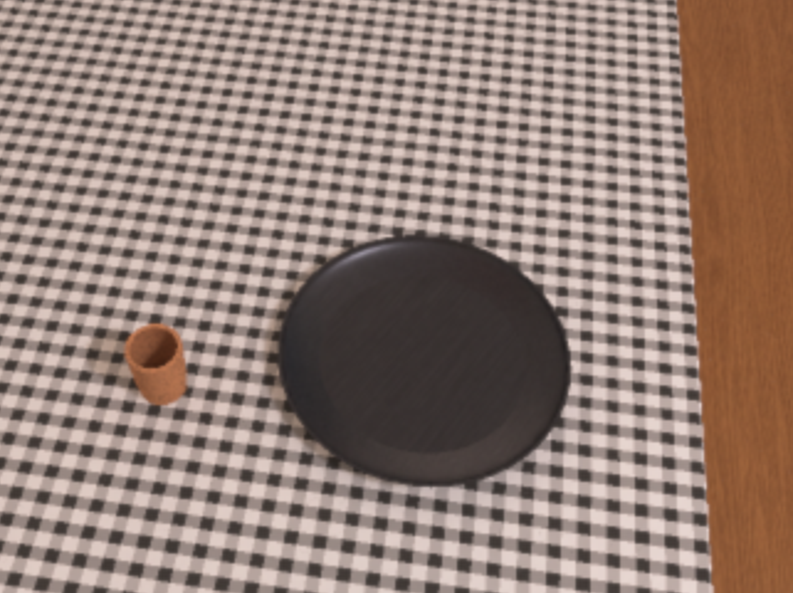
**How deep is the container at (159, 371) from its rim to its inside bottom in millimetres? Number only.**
37

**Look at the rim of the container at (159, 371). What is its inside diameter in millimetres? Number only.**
26

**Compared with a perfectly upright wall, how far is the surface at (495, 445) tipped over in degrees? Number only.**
73

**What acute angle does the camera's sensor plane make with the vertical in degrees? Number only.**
55

